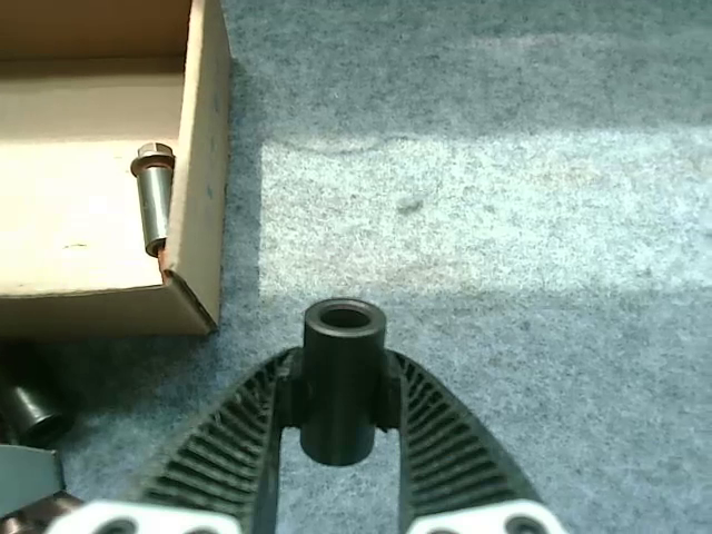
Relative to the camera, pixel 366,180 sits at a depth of 23 cm.
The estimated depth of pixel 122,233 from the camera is 21 cm.
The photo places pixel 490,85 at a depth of 26 cm.
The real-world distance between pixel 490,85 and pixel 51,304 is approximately 22 cm.
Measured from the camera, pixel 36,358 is 18 cm away.
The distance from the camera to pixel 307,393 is 11 cm.
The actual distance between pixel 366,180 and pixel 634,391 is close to 14 cm.
